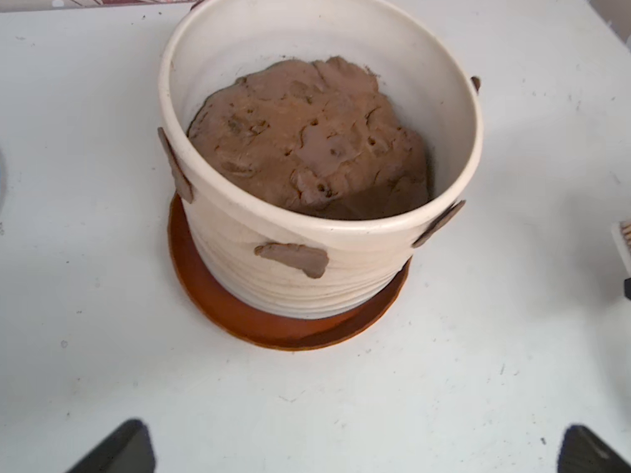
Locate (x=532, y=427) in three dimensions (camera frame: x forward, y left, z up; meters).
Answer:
(0.355, -0.187, -0.153)

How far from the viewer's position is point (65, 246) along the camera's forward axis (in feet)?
1.219

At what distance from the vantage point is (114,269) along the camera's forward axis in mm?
368

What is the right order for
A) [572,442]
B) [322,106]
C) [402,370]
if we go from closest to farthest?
1. [572,442]
2. [322,106]
3. [402,370]

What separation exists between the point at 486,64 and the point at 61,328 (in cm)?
56.4

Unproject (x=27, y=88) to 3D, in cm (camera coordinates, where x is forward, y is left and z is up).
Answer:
(43.3, 27.7, 13.7)

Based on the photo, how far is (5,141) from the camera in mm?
404

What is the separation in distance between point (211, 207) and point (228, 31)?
0.455 ft

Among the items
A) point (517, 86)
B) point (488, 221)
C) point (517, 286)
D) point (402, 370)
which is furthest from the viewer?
point (517, 86)

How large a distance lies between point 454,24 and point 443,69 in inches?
14.33

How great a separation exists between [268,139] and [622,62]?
64.8 centimetres

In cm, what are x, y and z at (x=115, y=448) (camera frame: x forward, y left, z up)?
(9.0, 3.8, -3.8)

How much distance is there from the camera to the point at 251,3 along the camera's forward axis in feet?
0.964

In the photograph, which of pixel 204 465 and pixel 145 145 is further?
pixel 145 145

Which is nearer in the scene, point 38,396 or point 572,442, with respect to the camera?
point 572,442

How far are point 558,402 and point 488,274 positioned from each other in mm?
121

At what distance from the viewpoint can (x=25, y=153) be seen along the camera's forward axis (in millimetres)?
402

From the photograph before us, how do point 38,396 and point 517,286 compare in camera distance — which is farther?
point 517,286

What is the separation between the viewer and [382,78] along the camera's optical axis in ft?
1.150

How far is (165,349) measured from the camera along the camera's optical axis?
1.135 feet

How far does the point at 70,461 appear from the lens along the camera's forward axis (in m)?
0.310

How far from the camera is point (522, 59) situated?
0.576 metres

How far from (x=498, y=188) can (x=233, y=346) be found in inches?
12.86
